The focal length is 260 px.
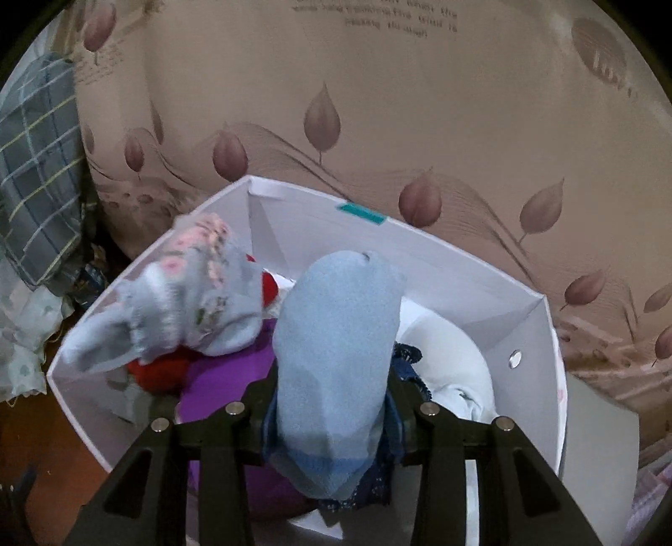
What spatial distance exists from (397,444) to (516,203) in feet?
1.002

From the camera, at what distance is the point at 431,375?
0.166m

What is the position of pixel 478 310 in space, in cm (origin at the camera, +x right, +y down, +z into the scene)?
(13.8, 2.0, 21.4)

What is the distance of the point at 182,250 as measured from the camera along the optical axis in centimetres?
10.1

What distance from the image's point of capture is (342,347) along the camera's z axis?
0.299 ft

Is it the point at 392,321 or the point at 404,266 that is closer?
the point at 392,321

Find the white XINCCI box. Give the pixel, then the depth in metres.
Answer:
(462, 269), 0.195 metres

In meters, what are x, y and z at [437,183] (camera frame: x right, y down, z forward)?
(0.128, -0.129, 0.276)

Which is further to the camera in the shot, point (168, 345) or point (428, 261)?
point (428, 261)

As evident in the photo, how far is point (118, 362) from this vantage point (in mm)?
86

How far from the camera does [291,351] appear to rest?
0.313 feet

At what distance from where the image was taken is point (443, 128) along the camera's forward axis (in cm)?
21.9

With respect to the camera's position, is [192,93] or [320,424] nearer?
[320,424]

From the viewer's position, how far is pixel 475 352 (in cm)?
17.3

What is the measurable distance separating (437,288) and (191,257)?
7.68 inches

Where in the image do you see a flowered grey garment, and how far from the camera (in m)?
(198, 303), 0.102 m

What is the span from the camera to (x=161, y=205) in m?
0.450

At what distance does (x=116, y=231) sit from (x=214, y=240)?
759mm

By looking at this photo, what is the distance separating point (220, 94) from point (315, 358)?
1.218ft
